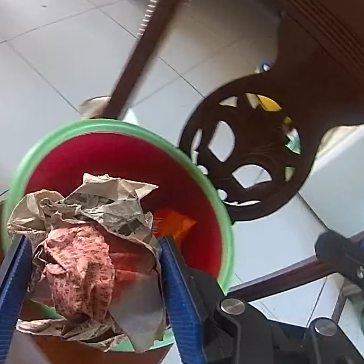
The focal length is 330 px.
Between the point at [149, 85] and the crumpled paper wad at [89, 231], the object deeper in the scene is the point at [149, 85].
Taking the point at [210, 117] as the reference, the point at [309, 231] is farther away by 42.3 inches.
The estimated depth of the point at [152, 172] from the camera is 16.5 inches.
The straight-line distance between the point at [36, 7] and the crumpled paper wad at [89, 231] is 64.4 inches.
Of the point at [36, 7] and the point at [238, 188], the lower depth value goes to the point at [238, 188].
The distance from the camera to the point at [296, 233] is 56.1 inches.
